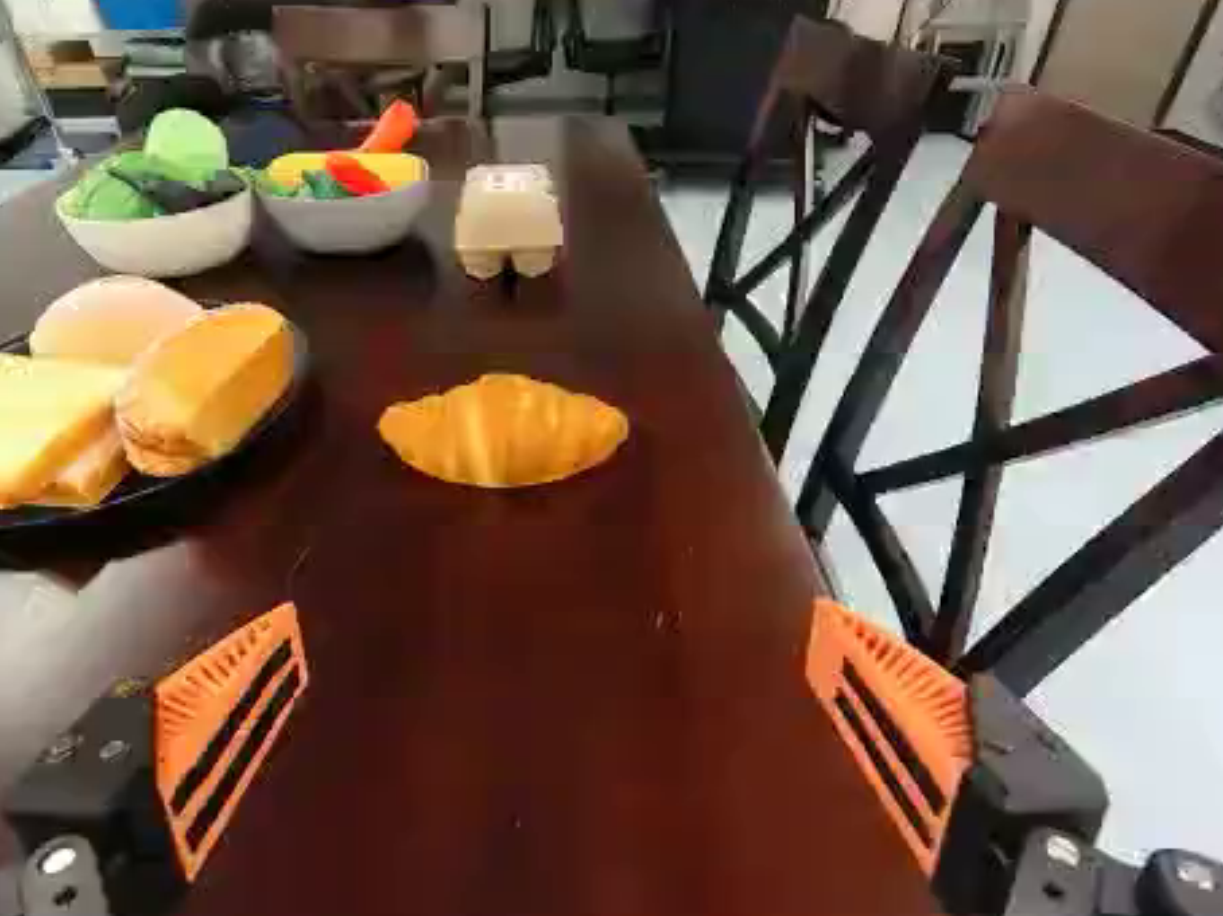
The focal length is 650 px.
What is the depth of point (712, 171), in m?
3.338
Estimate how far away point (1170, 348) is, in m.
1.915
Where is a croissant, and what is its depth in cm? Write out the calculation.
Pixel: (507, 435)
Edges: (378, 431), (629, 431)
Span in the image = 629 - 378 = 251 px
Actual span ≈ 14.8 cm
Depth = focal length × actual span / span in the image = 650 × 14.8 / 251 = 38.3 cm
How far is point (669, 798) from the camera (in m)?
0.238
